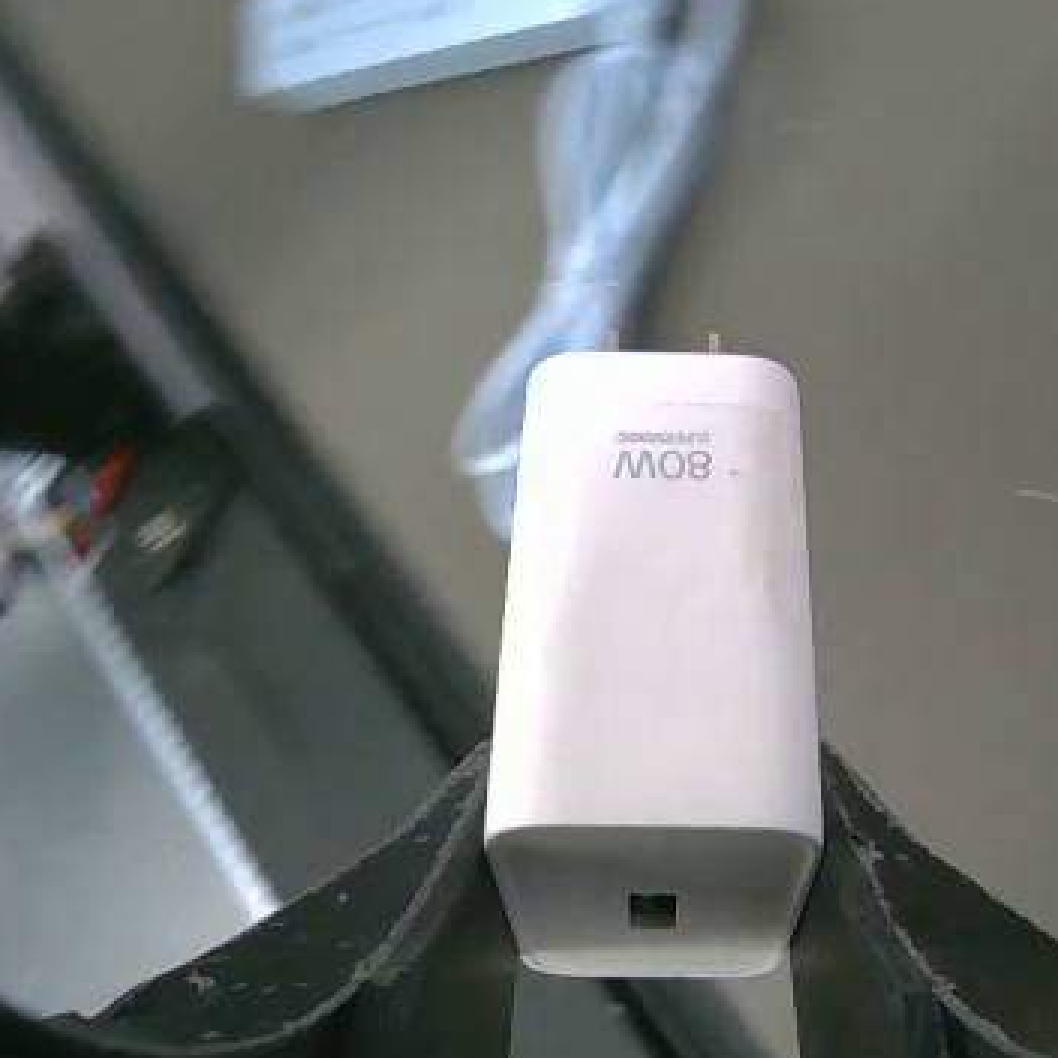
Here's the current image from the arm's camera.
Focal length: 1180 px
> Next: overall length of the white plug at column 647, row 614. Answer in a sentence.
The true length of the white plug at column 647, row 614, not its pixel size, is 71 mm.
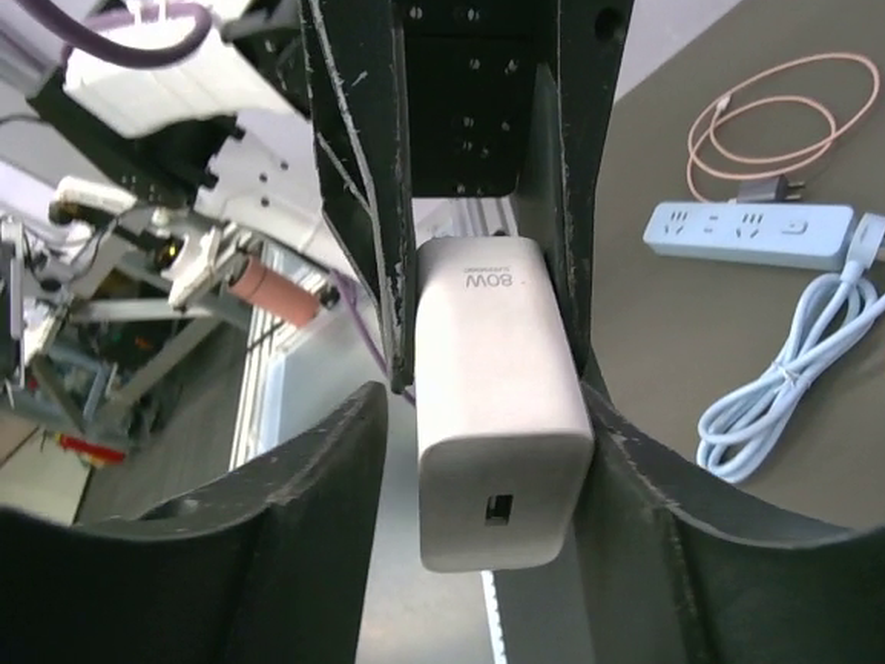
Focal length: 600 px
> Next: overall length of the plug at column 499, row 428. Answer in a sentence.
The true length of the plug at column 499, row 428, not its pixel size, is 73 mm.
